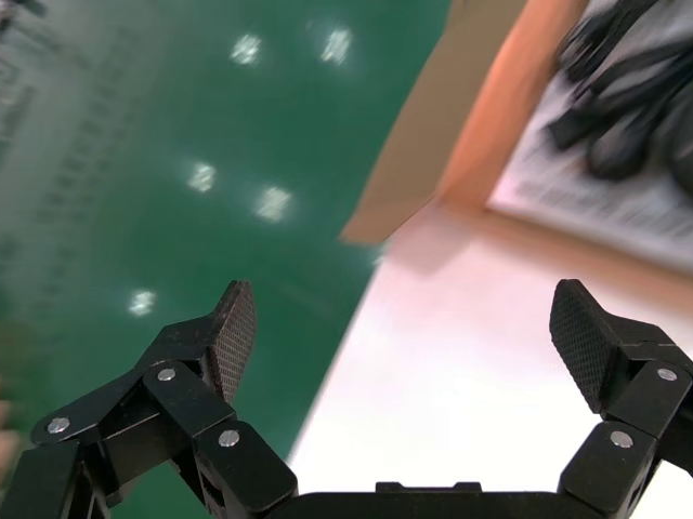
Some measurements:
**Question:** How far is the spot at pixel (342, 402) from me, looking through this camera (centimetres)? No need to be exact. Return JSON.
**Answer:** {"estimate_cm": 39}

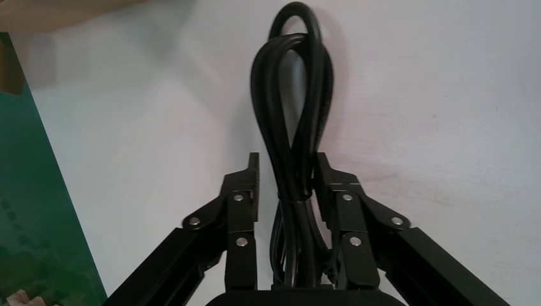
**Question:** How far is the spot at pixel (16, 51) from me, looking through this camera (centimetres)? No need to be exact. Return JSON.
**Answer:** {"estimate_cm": 26}

